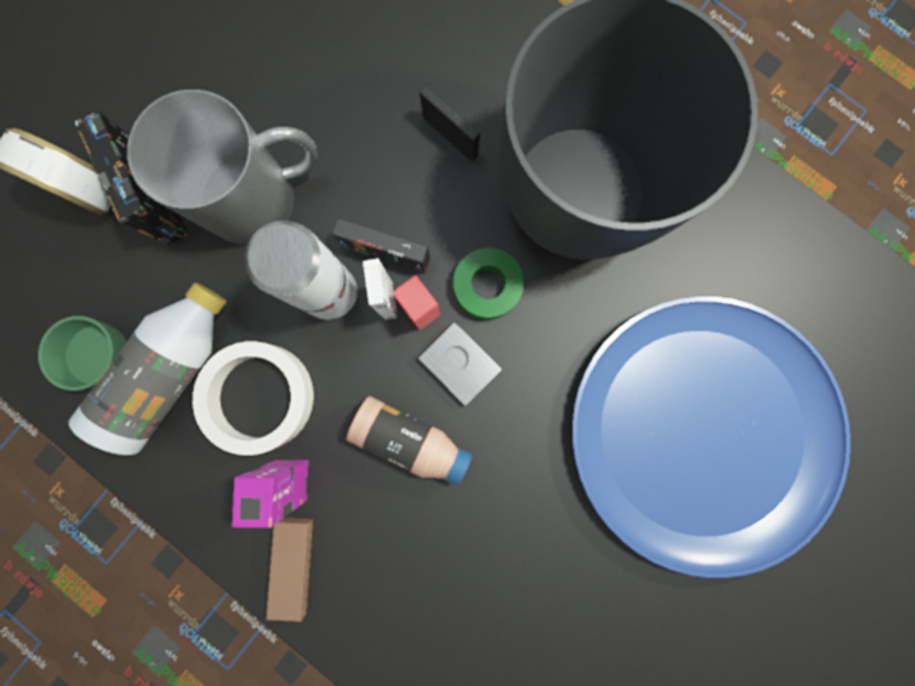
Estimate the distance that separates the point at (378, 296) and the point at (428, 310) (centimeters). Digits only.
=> 5
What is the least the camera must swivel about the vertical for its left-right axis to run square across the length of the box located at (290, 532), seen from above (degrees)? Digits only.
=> 2
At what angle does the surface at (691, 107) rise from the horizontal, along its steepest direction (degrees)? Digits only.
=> 86
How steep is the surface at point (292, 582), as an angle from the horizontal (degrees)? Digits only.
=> 0
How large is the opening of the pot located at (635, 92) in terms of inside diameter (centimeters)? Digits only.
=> 16
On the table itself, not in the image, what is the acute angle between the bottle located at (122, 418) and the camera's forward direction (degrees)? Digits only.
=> 33
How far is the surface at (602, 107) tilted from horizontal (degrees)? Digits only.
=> 76
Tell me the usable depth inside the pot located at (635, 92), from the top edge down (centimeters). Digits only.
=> 14
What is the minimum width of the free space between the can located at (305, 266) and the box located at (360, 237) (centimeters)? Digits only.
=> 2
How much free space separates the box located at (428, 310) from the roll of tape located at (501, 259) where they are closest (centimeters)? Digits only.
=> 2
